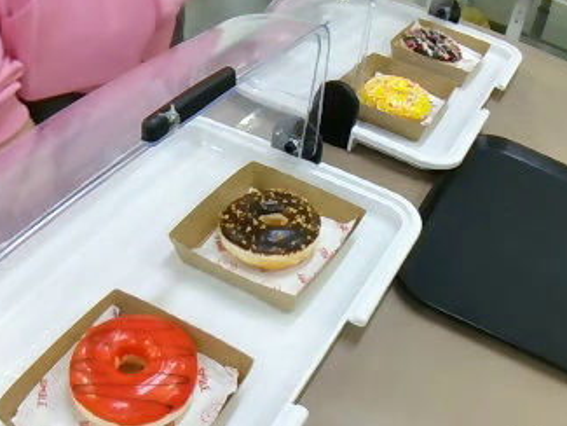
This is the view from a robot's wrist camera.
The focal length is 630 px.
Q: Work out which of the spot at [293, 332] and the spot at [564, 220] is closer to the camera.
A. the spot at [564, 220]
B. the spot at [293, 332]
A: B. the spot at [293, 332]
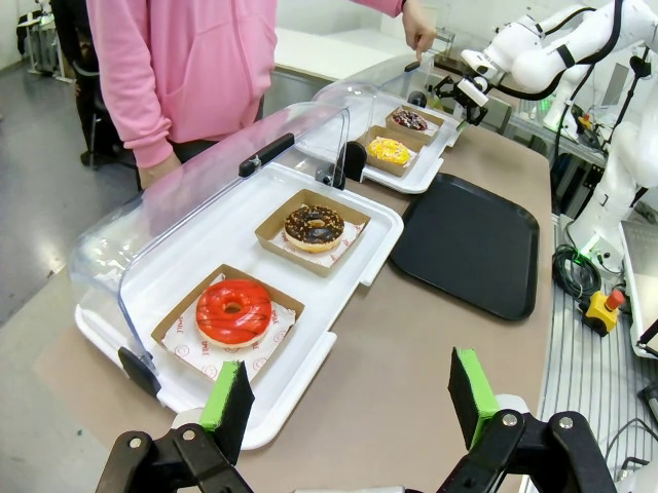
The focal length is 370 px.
Q: Work out which of the spot at [259, 300] and the spot at [278, 281] is closer to the camera.
A. the spot at [278, 281]
B. the spot at [259, 300]
A: B. the spot at [259, 300]
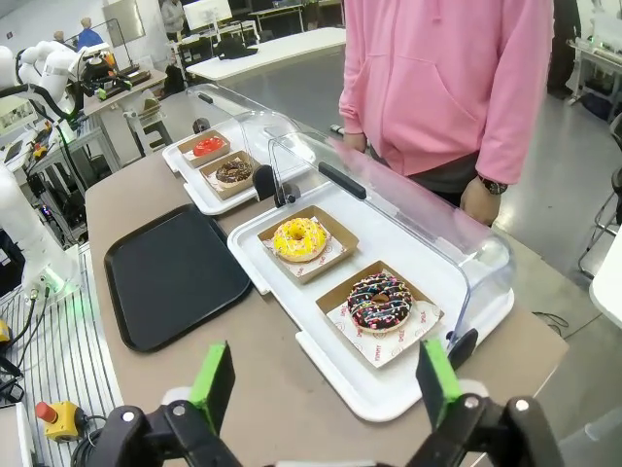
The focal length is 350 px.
Q: Work out which of the spot at [268, 364] and the spot at [396, 237] is closer to the camera.
A. the spot at [268, 364]
B. the spot at [396, 237]
A: A. the spot at [268, 364]
